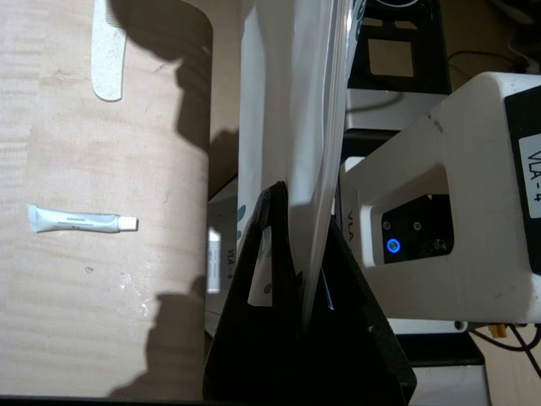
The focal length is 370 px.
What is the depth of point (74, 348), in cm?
24.3
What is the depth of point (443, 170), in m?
0.246
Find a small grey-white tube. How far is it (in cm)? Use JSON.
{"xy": [83, 220], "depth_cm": 25.6}
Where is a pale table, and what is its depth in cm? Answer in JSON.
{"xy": [9, 282], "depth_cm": 24.4}
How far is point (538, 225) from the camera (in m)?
0.169
